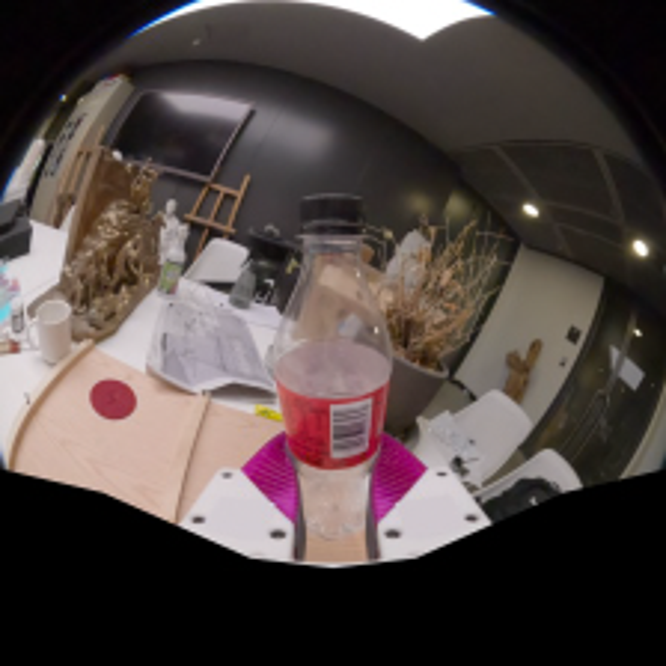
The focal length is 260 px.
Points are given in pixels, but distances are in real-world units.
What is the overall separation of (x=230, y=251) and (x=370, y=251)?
1.079 meters

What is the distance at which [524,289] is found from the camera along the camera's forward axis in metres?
3.046

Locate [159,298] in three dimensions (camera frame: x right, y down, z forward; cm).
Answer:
(-52.4, -9.8, 64.1)

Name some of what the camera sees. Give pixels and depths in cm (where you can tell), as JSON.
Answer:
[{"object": "red round disc", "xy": [114, 396]}, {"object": "white cup", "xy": [52, 325]}, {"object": "table", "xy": [135, 441], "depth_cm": 24.9}, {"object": "bottle", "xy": [331, 364], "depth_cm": 8.5}]

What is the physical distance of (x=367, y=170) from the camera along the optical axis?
2.164m

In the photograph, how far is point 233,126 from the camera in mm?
1596

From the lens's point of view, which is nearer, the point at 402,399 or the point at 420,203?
the point at 402,399

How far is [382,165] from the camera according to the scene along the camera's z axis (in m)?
2.166

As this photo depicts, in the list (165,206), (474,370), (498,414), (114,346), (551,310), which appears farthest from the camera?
(474,370)

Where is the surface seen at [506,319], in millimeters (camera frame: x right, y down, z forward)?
(2536, -176, 3211)

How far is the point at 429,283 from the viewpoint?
19.51 inches

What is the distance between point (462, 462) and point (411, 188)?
2.496 meters

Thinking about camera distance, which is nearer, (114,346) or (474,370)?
(114,346)

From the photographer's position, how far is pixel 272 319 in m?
0.907

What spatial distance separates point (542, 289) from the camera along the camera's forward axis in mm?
2766

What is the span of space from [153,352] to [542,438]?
12.089 ft

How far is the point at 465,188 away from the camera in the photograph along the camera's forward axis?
8.824ft

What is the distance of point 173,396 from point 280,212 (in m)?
2.152
